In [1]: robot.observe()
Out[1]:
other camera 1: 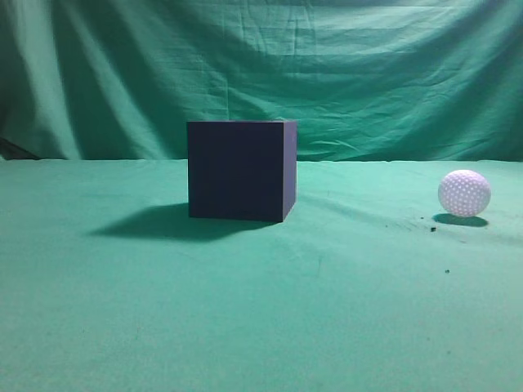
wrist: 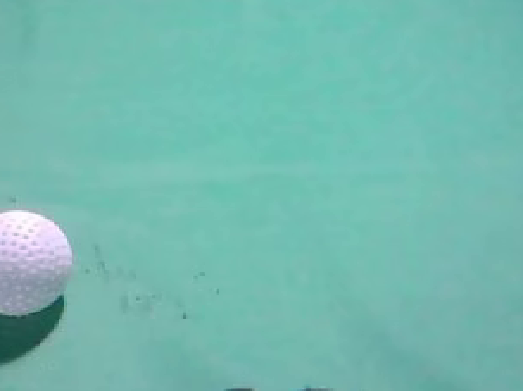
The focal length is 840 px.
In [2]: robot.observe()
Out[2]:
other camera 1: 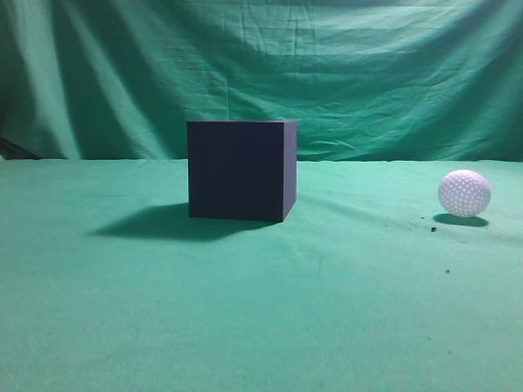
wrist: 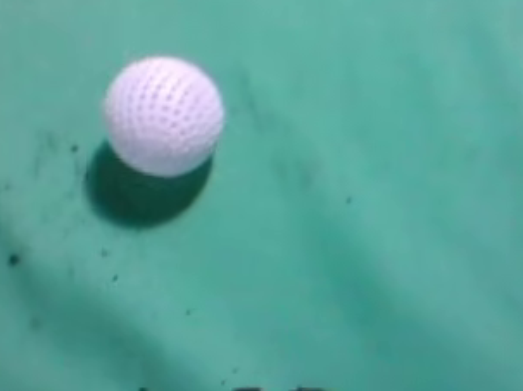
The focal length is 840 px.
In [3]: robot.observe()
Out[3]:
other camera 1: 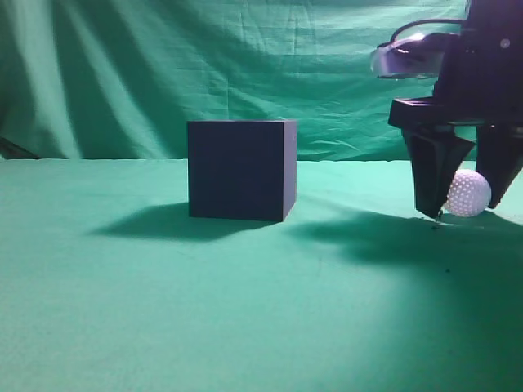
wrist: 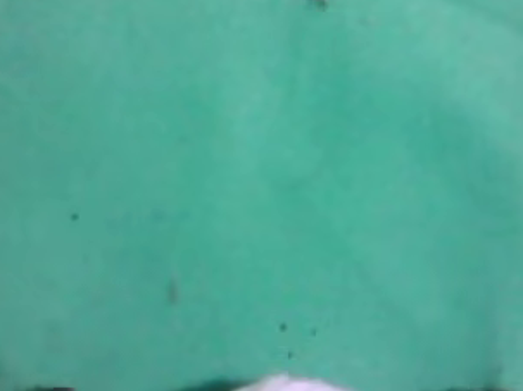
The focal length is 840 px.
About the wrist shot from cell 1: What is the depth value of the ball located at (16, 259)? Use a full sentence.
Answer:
Seen from the camera, the ball located at (16, 259) lies at a depth of 12.2 in.
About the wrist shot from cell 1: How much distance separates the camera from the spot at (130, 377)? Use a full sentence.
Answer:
In camera coordinates, the spot at (130, 377) has a depth of 11.8 in.
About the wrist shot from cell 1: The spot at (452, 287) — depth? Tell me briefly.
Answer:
The spot at (452, 287) is at a depth of 12.6 in.
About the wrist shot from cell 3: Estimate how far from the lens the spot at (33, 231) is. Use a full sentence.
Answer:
The range from the camera to the spot at (33, 231) is 5.2 in.
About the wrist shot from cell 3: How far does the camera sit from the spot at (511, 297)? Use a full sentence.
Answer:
The camera sees the spot at (511, 297) at a depth of 5.2 in.
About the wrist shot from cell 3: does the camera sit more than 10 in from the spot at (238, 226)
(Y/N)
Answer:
N
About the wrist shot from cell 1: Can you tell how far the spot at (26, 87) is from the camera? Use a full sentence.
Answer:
Measured from the camera, the spot at (26, 87) is 18.8 in away.
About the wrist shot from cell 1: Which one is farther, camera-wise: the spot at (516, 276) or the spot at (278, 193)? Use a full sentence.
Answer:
When the spot at (516, 276) and the spot at (278, 193) are compared by camera distance, the farther is the spot at (278, 193).
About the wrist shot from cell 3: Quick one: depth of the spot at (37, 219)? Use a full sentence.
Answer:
From the lens, the spot at (37, 219) is about 5.2 in away.
